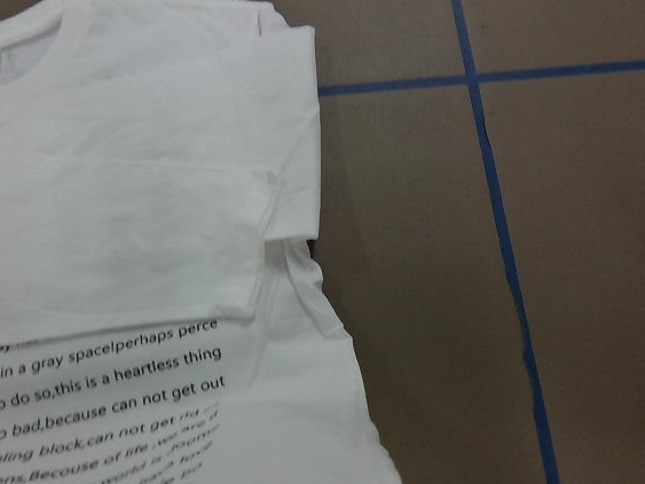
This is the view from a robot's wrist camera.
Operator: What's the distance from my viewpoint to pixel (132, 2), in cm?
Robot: 52 cm
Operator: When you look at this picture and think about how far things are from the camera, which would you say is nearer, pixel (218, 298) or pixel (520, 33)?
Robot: pixel (218, 298)
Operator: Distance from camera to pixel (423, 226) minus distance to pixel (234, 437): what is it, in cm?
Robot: 8 cm
